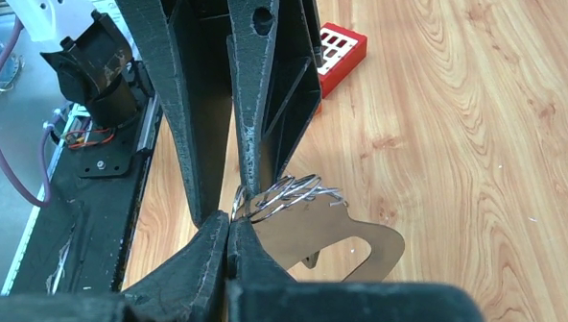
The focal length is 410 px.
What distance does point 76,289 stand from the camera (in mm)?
415

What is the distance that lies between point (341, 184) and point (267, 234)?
309 mm

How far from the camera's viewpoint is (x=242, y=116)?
155 millimetres

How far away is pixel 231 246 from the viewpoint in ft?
0.36

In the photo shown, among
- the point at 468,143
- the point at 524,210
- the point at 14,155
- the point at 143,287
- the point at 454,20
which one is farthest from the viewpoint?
the point at 454,20

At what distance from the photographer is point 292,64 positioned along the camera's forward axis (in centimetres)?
18.3

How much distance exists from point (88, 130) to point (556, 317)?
55.4cm

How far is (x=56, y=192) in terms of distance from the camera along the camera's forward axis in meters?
0.49

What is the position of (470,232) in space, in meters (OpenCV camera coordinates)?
(0.181, 0.070, 0.415)

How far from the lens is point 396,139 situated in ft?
1.60

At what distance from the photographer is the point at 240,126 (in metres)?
0.16

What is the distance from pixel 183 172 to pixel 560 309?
0.36m

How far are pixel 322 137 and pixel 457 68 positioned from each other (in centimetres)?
19.9

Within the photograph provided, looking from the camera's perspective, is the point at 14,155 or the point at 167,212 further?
the point at 14,155

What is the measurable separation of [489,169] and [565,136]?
0.09 metres

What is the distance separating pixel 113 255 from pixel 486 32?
55.1 centimetres

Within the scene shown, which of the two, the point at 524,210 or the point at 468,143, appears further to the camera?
the point at 468,143

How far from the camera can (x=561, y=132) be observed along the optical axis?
18.61 inches

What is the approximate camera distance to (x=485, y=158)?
46.3 centimetres

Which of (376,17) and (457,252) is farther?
(376,17)

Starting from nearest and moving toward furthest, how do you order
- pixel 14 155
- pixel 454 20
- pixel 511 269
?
1. pixel 511 269
2. pixel 14 155
3. pixel 454 20

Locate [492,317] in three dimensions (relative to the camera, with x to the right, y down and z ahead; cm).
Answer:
(18.0, 13.6, 36.8)

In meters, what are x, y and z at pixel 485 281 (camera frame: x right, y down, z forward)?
(0.183, 0.109, 0.387)
